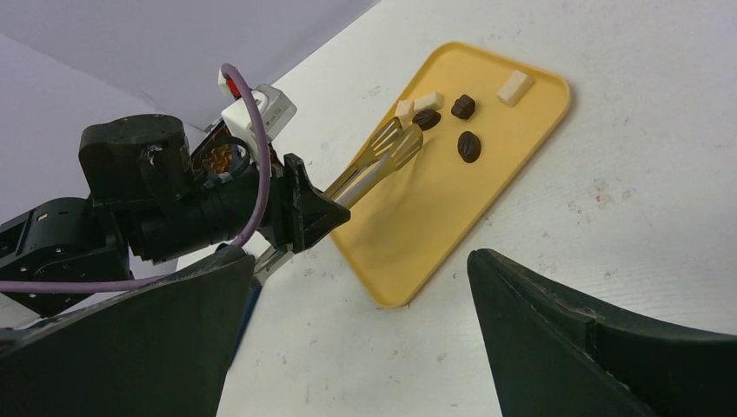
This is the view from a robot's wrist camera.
Prompt: Do I correct left or right to get aligned with the yellow tray seen at x=413, y=217?
Response: right

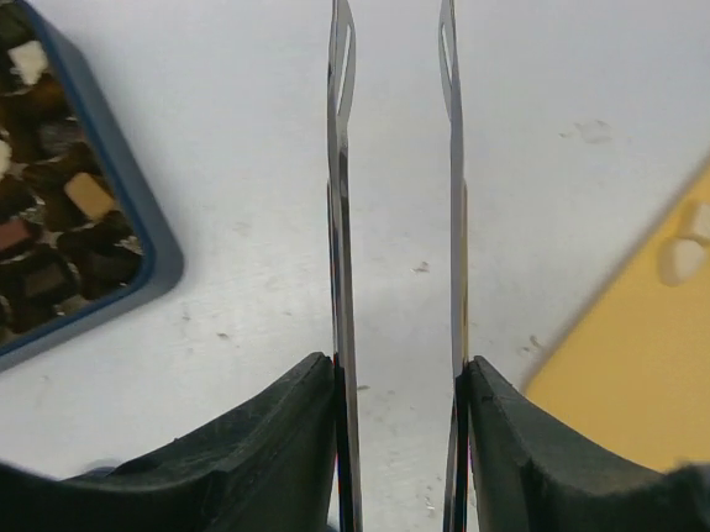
Prompt: Do I correct left or right to get aligned with the yellow tray seen at x=683, y=379?
Response: right

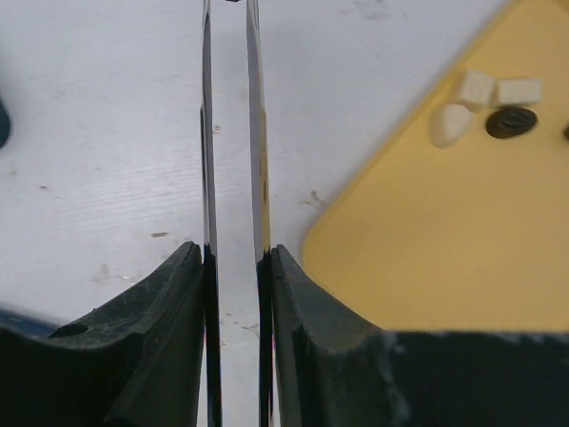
Prompt: Do I correct left or right to get aligned with the yellow tray seen at x=485, y=234?
Response: right

